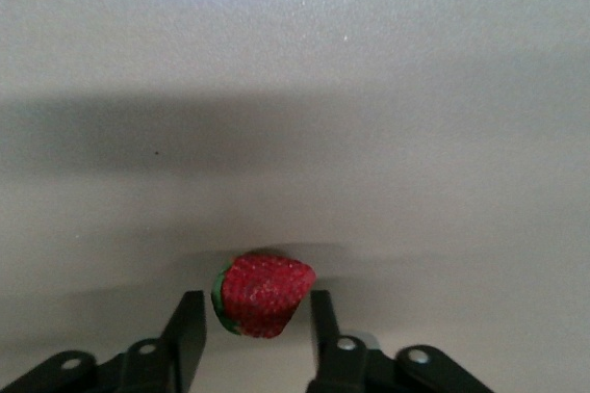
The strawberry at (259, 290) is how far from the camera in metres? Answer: approximately 0.139 m
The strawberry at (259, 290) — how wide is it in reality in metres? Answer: approximately 0.029 m
